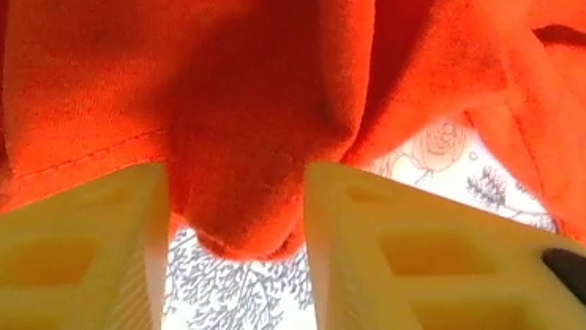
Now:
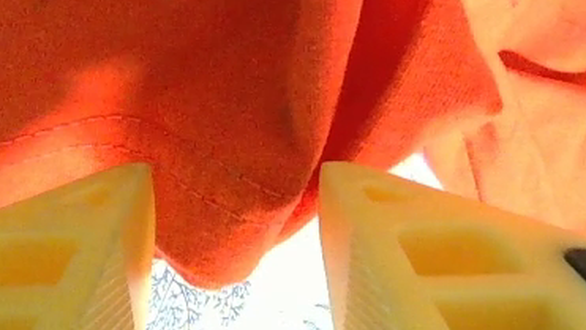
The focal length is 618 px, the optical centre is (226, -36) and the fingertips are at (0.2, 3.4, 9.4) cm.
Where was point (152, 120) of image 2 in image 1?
[208, 126]
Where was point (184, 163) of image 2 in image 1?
[240, 159]
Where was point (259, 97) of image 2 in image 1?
[299, 91]
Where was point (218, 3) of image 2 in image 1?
[251, 16]
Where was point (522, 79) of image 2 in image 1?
[569, 52]
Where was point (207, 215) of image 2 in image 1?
[263, 201]
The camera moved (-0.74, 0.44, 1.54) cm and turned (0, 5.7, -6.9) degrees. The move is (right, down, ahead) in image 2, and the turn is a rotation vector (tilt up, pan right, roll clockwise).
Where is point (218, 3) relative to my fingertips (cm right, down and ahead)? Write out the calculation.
Match in image 1: (251, 16)
Lens distortion: small
Without the rotation = (251, 16) rotated by (0, -5.7, 6.9) degrees = (183, 15)
Disparity in x = 183 - 218 = -35 px
Pixels from centre = 183 - 226 = -43 px
Depth = (focal length · move right - pixels from centre · move ahead) / disparity = (618 · (-0.74) - (-43) · 1.54) / (-35) = (-457.32 - (-66.22)) / (-35) = -391.1 / (-35) = 11.2 cm
Right of the camera = (x - centre x) · depth / focal length = (218 - 226) · 11.2 / 618 = -0.1 cm
Down from the camera = (y - centre y) · depth / focal length = (3 - (-36)) · 11.2 / 618 = 0.7 cm
Offset = (right, down, depth) - fingertips = (-0.1, 0.7, 11.2) - (0.2, 3.4, 9.4) = (-0.3, -2.7, 1.8) cm
If I closed now, would that point be between the fingertips? no
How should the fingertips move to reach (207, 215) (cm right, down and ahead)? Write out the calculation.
Match in image 1: (263, 201)
Lens distortion: small
Without the rotation = (263, 201) rotated by (0, -5.7, 6.9) degrees = (173, 200)
Disparity in x = 173 - 207 = -34 px
Pixels from centre = 173 - 226 = -53 px
Depth = (focal length · move right - pixels from centre · move ahead) / disparity = (618 · (-0.74) - (-53) · 1.54) / (-34) = (-457.32 - (-81.62)) / (-34) = -375.7 / (-34) = 11.0 cm
Right of the camera = (x - centre x) · depth / focal length = (207 - 226) · 11.0 / 618 = -0.3 cm
Down from the camera = (y - centre y) · depth / focal length = (215 - (-36)) · 11.0 / 618 = 4.5 cm
Offset = (right, down, depth) - fingertips = (-0.3, 4.5, 11.0) - (0.2, 3.4, 9.4) = (-0.5, 1.1, 1.6) cm
If I closed now, would that point be between the fingertips? maybe
